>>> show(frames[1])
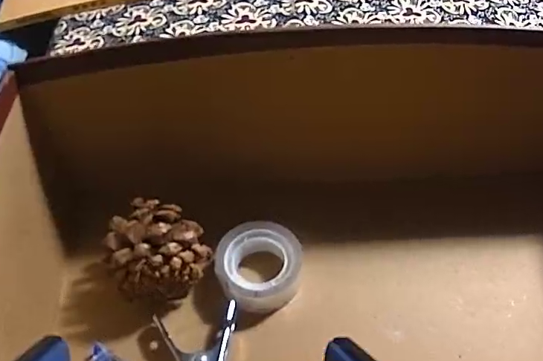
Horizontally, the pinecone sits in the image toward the left.
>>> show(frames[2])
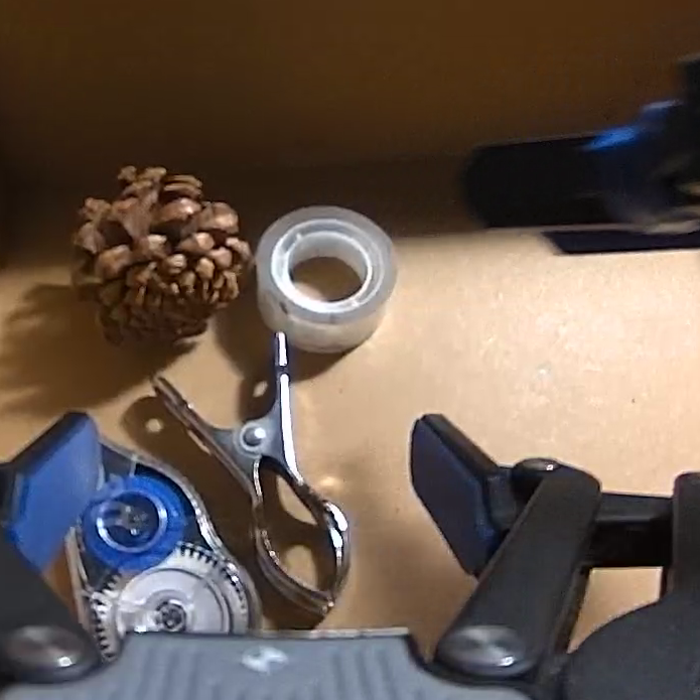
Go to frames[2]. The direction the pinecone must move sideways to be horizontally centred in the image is right.
